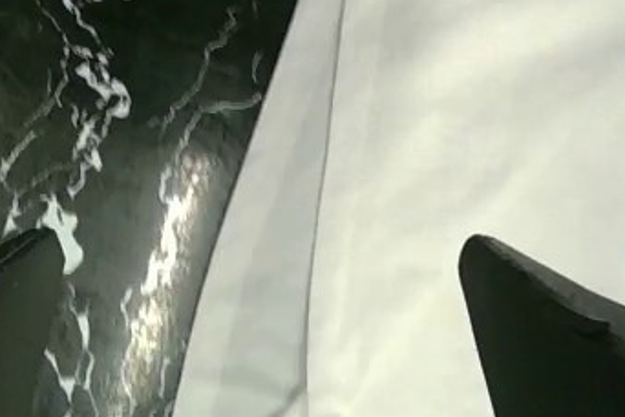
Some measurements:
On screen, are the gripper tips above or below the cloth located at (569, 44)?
below
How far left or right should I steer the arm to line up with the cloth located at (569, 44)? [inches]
right: 6.9
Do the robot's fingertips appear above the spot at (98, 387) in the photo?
yes
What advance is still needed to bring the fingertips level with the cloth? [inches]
9.3
